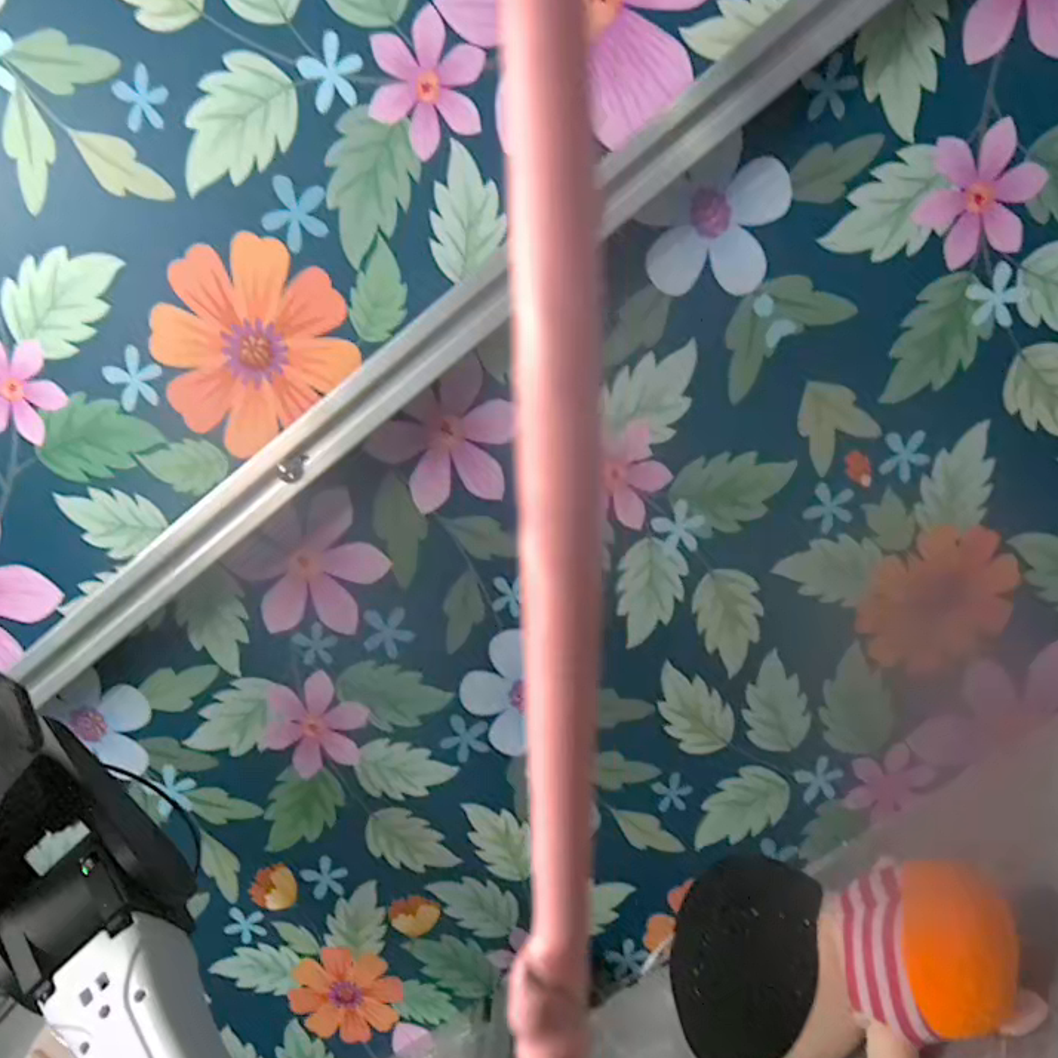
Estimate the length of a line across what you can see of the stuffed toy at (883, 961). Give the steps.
Real size ≈ 16.8 cm
Edge pixels: (676, 1007), (1015, 932)
Size in the image = √((1015 − 676)² + (1007 − 932)²) = 347 px
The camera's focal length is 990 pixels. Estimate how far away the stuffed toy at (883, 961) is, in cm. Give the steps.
Distance = focal length × real size ÷ size in the image = 990 × 16.8 ÷ 347 = 47.9 cm
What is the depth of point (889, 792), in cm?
71.8
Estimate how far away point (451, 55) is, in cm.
52.4
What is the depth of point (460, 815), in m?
0.729
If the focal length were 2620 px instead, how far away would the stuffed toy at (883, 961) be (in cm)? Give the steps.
Distance = focal length × real size ÷ size in the image = 2620 × 16.8 ÷ 347 = 126.8 cm
